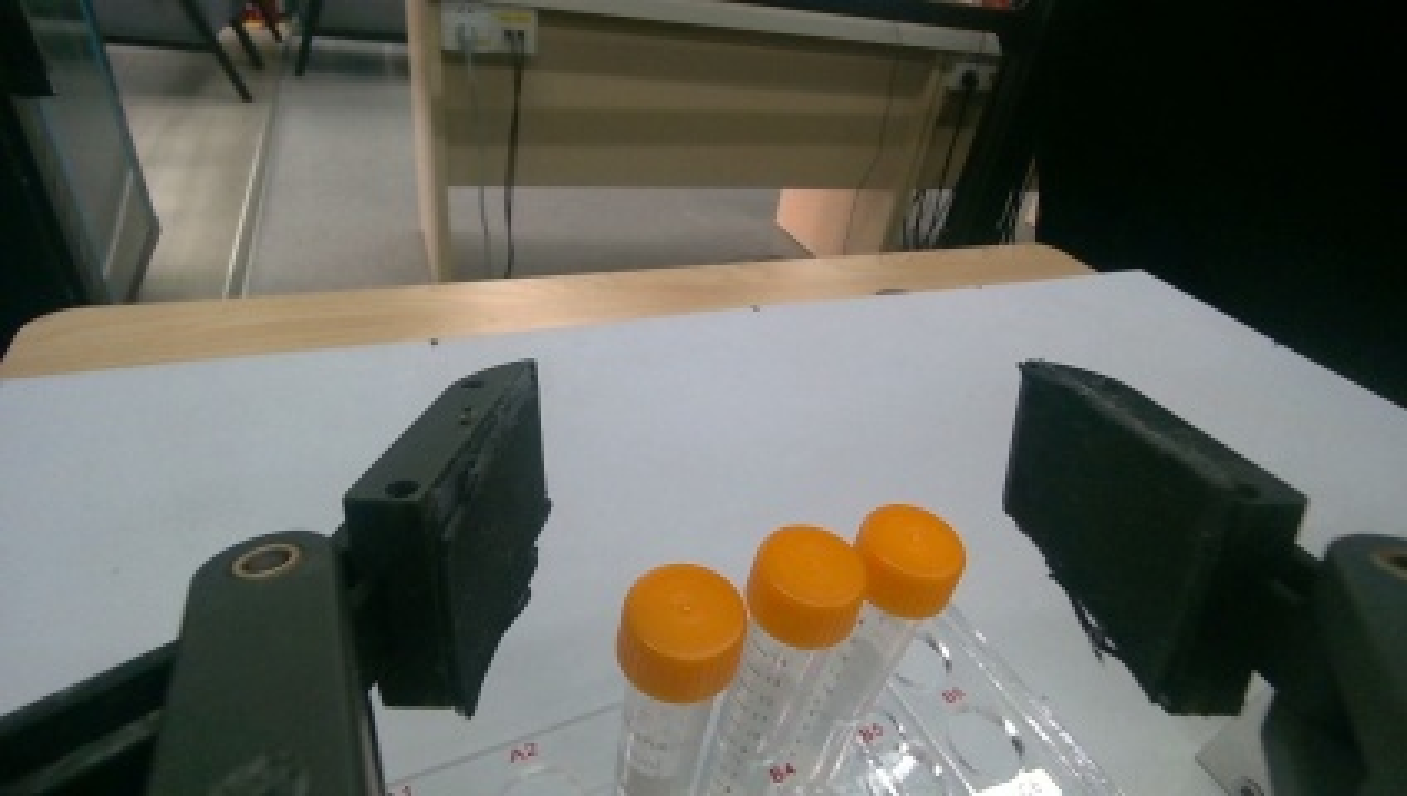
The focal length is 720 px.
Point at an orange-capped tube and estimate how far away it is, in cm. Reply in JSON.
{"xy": [681, 631], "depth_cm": 11.5}
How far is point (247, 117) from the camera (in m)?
2.72
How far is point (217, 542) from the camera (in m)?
0.26
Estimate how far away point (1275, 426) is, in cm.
44.4
